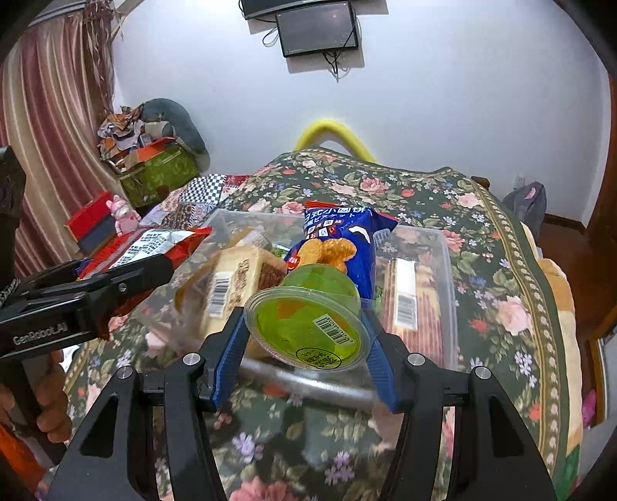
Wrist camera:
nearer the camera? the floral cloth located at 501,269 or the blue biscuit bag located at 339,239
the blue biscuit bag
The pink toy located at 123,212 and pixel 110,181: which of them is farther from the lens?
pixel 110,181
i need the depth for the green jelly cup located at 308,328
0.098 m
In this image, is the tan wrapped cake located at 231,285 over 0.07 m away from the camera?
yes
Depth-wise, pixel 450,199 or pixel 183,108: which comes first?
pixel 450,199
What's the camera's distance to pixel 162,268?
0.126 m
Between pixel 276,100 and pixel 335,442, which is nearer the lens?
pixel 335,442
